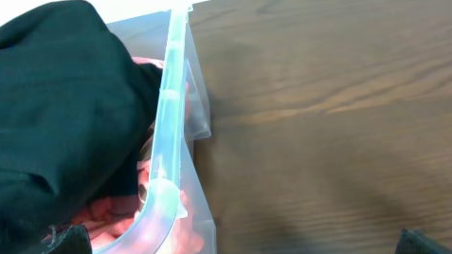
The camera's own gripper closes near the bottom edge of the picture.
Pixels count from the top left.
> What lateral and vertical jog brings the TCP onto the line toward the black garment at 50,97?
4.5 inches left, then 0.8 inches up
> What is the projected distance from the fingertips to the black garment at 50,97 along the approach direction?
approx. 4.0 inches
